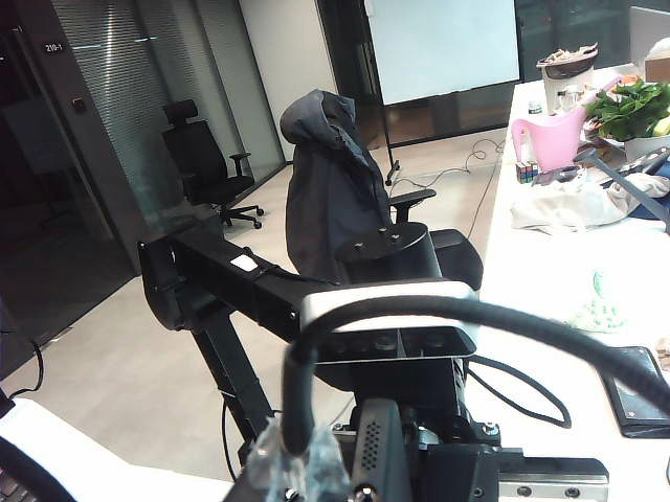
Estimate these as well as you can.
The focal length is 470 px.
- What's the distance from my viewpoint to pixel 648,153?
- About 1367 mm from the camera.
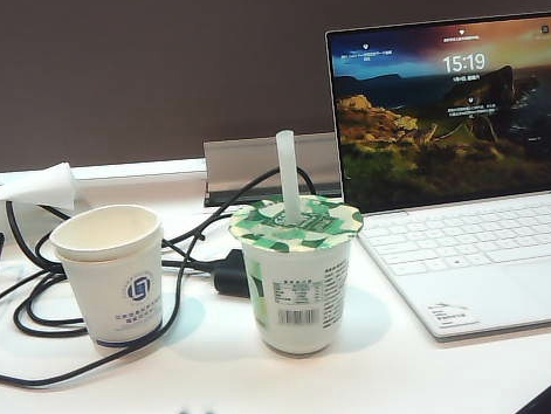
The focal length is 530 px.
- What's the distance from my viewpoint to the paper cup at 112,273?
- About 346 mm from the camera.
